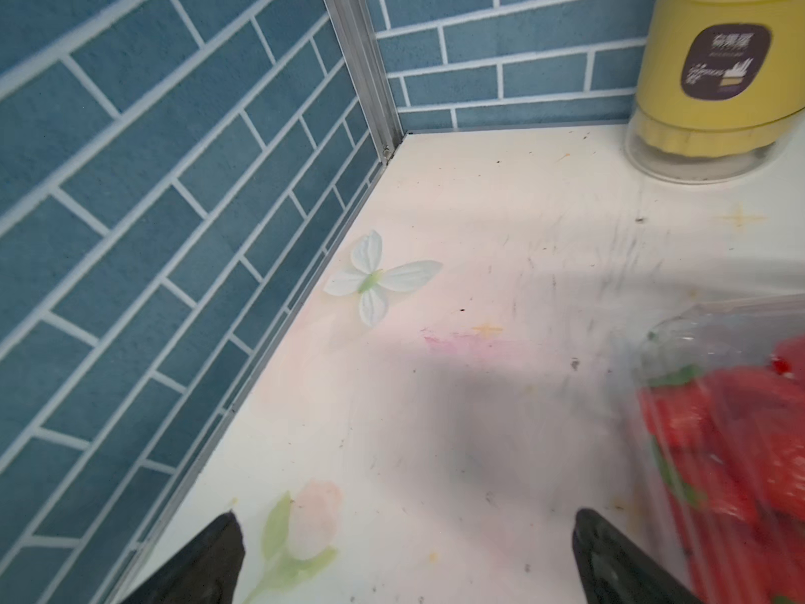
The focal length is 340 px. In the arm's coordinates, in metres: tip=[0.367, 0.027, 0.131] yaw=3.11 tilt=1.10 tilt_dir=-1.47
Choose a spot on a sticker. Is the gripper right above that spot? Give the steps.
Sticker: at (730, 47)
Where the gripper would land: (459, 546)
Gap right in the picture ≈ 0.195 m
Gap up in the picture ≈ 0.229 m
Picture right, in the arm's axes = (cos(yaw), sin(yaw)) = (cos(3.11), sin(3.11)) = (-1.000, 0.032)
Picture up, in the arm's axes = (-sin(yaw), cos(yaw)) = (-0.032, -1.000)
Move = gap right × picture right + gap up × picture up = 0.195 × (-1.000, 0.032) + 0.229 × (-0.032, -1.000) = (-0.202, -0.223) m
New position = tip + move = (0.367, 0.027) + (-0.202, -0.223) = (0.165, -0.196) m
Length of the move = √((-0.202)² + (-0.223)²) = 0.301 m
Lined up (within 0.02 m)? 0.301 ≥ 0.02, so no
